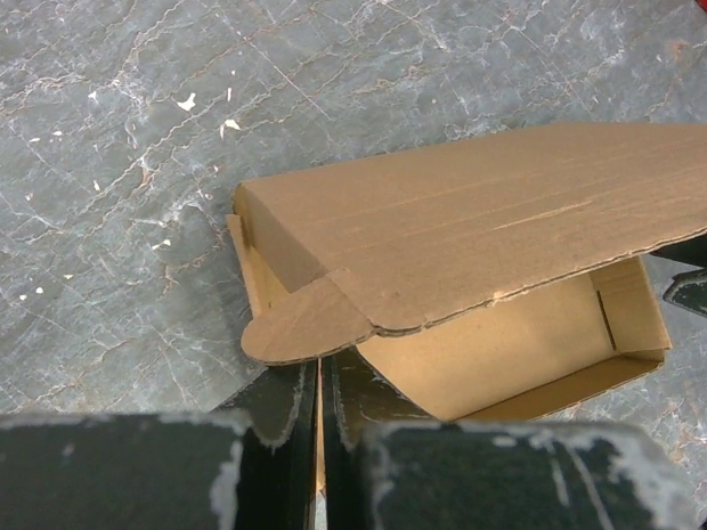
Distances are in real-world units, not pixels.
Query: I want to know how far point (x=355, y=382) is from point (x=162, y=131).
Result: about 20.5 cm
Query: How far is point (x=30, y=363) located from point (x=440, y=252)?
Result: about 19.3 cm
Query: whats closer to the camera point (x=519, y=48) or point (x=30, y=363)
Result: point (x=30, y=363)
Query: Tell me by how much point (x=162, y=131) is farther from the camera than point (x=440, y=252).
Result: about 12.1 cm
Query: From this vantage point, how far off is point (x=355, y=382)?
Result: about 9.2 cm
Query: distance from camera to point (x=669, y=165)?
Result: about 17.3 cm
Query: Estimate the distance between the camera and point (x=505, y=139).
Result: about 26.4 cm
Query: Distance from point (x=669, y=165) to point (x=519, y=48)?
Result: about 18.7 cm
